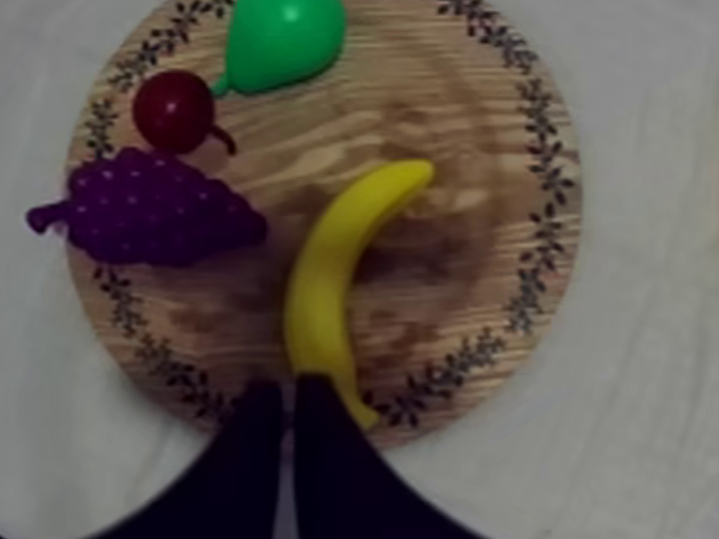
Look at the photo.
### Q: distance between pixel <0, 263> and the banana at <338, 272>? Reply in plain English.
219 millimetres or so.

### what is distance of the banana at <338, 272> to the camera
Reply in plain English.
It's 356 millimetres away.

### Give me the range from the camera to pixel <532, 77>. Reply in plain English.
Around 395 millimetres.

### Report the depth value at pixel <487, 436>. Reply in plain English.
Its depth is about 383 millimetres.

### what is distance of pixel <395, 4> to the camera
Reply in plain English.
I'd say 404 millimetres.

